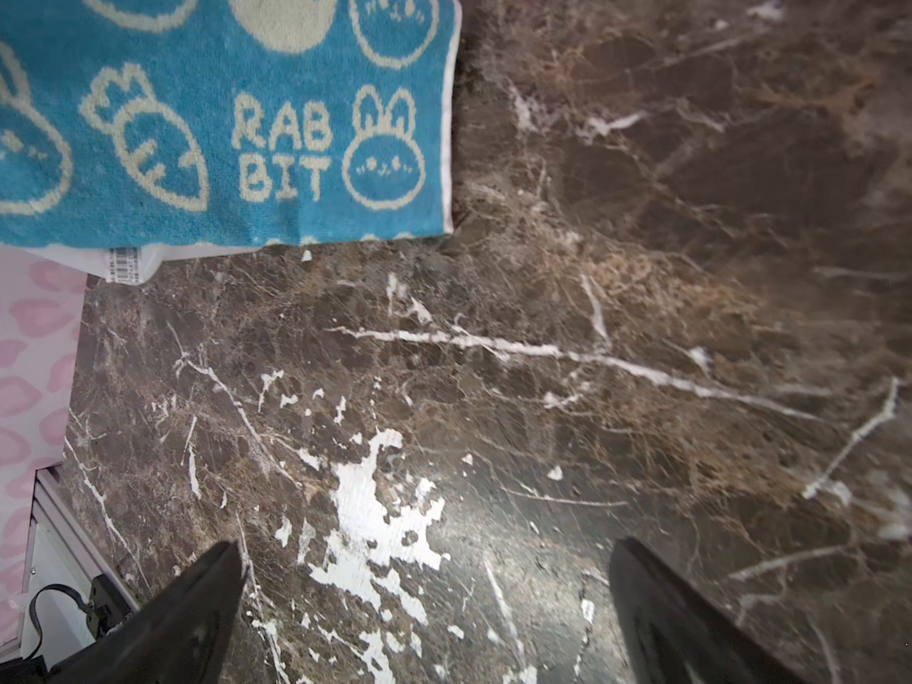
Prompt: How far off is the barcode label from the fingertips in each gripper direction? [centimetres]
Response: left 17, up 2 and forward 16

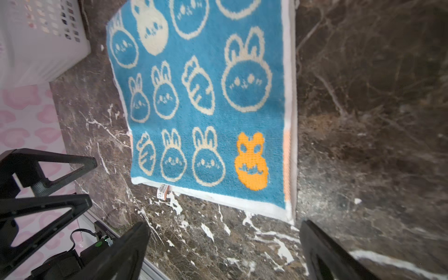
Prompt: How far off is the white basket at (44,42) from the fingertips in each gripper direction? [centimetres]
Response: left 26, up 10 and forward 21

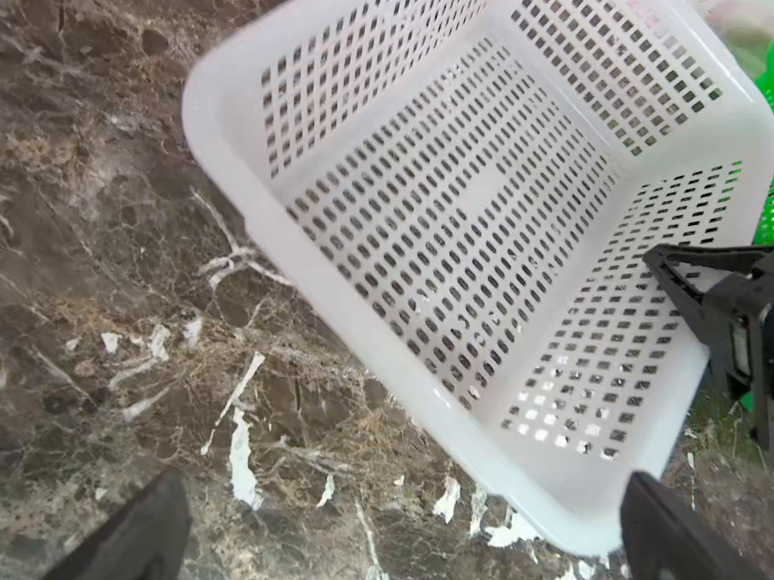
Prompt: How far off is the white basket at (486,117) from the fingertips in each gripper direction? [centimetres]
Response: right 8, up 0 and forward 32

